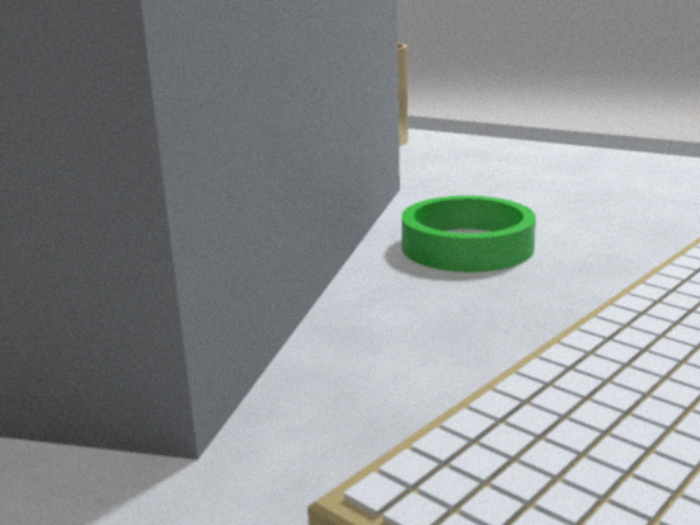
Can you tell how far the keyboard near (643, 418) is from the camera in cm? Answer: 33.4 centimeters.
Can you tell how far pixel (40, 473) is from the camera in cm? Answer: 35.0 centimeters.
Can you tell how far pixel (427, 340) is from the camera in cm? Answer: 44.5 centimeters.
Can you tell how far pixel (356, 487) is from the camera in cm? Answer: 30.1 centimeters.
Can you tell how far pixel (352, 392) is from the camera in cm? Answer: 39.8 centimeters.
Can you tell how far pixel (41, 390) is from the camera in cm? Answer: 36.1 centimeters.
